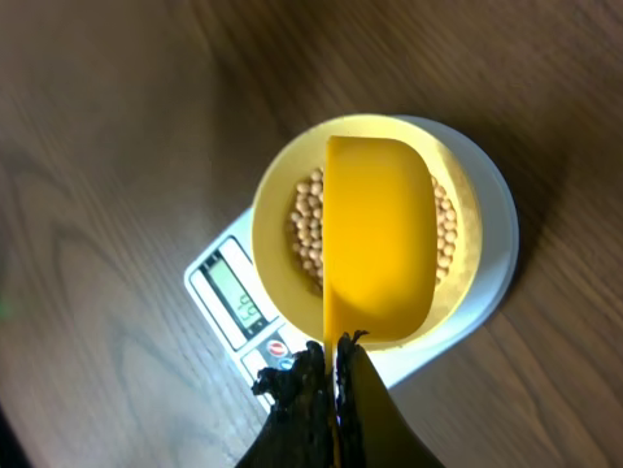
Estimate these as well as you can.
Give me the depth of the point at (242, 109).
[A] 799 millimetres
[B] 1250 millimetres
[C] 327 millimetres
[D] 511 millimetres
[C]
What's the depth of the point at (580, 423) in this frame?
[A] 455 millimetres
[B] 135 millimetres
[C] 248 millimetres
[C]
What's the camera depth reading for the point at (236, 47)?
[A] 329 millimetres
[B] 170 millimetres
[A]
